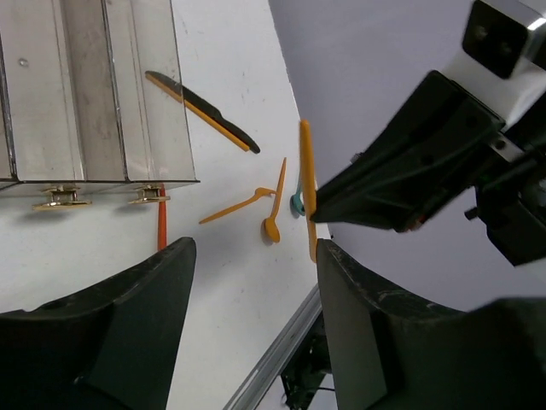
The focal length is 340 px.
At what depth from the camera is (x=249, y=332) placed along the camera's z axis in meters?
0.470

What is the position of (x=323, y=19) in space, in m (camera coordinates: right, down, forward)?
(0.117, -0.388, 0.683)

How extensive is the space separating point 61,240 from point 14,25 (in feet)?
0.587

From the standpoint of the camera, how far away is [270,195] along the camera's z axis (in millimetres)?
563

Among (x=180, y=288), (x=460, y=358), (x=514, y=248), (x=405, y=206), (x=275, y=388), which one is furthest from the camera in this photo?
(x=275, y=388)

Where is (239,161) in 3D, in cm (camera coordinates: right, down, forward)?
(-4.1, -7.1, 50.2)

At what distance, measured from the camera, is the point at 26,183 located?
20.4 cm

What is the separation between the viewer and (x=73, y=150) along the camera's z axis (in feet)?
0.975

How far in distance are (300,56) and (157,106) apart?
472 mm

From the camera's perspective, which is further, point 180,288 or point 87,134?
point 87,134

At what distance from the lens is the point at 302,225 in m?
0.645

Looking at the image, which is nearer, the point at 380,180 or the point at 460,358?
the point at 460,358

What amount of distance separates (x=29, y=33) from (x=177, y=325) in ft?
0.977

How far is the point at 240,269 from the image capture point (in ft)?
1.545

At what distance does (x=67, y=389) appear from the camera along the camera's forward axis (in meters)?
0.061

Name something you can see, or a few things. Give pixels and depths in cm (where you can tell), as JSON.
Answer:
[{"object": "held orange utensil", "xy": [306, 171]}, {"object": "bins", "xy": [94, 95], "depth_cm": 29.1}]

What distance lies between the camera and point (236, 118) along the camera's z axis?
51.1 cm

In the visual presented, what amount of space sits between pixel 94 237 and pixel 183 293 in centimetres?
21.4
